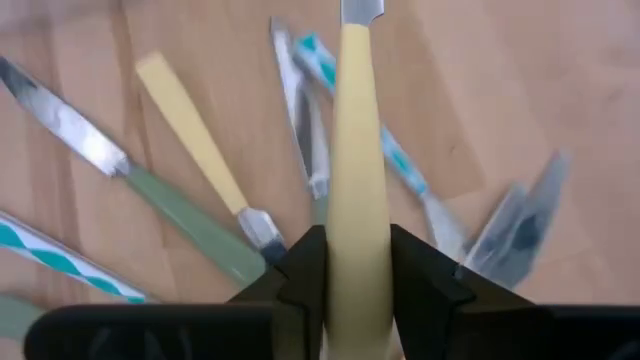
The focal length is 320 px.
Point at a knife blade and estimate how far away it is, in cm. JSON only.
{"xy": [303, 108], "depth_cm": 20.0}
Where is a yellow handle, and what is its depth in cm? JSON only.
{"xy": [165, 89], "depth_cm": 20.1}
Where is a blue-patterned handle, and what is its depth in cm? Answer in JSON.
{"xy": [312, 53], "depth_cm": 19.9}
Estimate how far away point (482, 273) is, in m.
0.178
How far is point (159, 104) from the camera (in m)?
0.199
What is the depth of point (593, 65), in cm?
20.8
